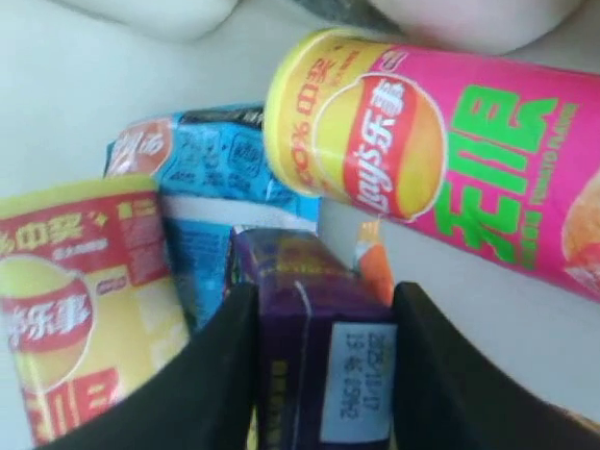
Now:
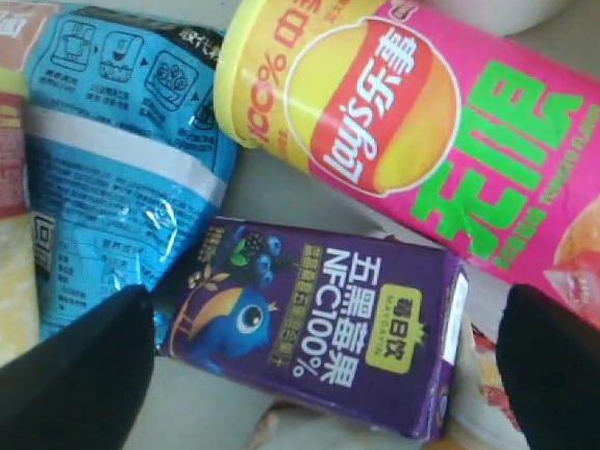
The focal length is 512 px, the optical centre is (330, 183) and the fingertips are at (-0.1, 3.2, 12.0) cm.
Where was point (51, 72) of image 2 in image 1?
[179, 172]
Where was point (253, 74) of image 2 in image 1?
[289, 141]
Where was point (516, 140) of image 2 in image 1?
[498, 152]
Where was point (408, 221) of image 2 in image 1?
[442, 237]
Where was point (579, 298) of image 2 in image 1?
out of view
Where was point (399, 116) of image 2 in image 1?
[399, 151]
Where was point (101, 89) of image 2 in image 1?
[208, 175]
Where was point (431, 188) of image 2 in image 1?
[443, 207]
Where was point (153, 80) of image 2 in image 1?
[235, 158]
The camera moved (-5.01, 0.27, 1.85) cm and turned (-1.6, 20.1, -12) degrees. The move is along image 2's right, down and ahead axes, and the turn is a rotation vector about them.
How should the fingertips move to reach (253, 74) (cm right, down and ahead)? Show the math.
Match in image 1: (289, 141)
Lens distortion: small
Corrected for the turn = (289, 141) rotated by (1.6, -20.1, 12) degrees = (109, 93)
Parallax in x = 109 - 253 = -144 px
Pixels from centre = 109 - 330 = -221 px
Depth = (focal length × move right - pixels from centre × move ahead) / parallax = (512 × (-5.01) - (-221) × 1.85) / (-144) = (-2565.12 - (-408.85)) / (-144) = -2156.27 / (-144) = 15.0 cm
Right of the camera = (x - centre x) × depth / focal length = (253 - 330) × 15.0 / 512 = -2.3 cm
Down from the camera = (y - centre y) × depth / focal length = (74 - 183) × 15.0 / 512 = -3.2 cm
From the fingertips = (right, down, depth) - fingertips = (-2.3, -3.2, 15.0) - (-0.1, 3.2, 12.0) = (-2.2, -6.4, 3.0) cm
Between the fingers? no
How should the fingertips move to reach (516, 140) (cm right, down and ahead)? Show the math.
Match in image 1: (498, 152)
Lens distortion: small
Corrected for the turn = (498, 152) rotated by (1.6, -20.1, 12) degrees = (318, 155)
Parallax in x = 318 - 516 = -198 px
Pixels from centre = 318 - 330 = -12 px
Depth = (focal length × move right - pixels from centre × move ahead) / parallax = (512 × (-5.01) - (-12) × 1.85) / (-198) = (-2565.12 - (-22.2)) / (-198) = -2542.92 / (-198) = 12.8 cm
Right of the camera = (x - centre x) × depth / focal length = (516 - 330) × 12.8 / 512 = 4.7 cm
Down from the camera = (y - centre y) × depth / focal length = (140 - 183) × 12.8 / 512 = -1.1 cm
From the fingertips = (right, down, depth) - fingertips = (4.7, -1.1, 12.8) - (-0.1, 3.2, 12.0) = (4.8, -4.3, 0.8) cm
Between the fingers? no
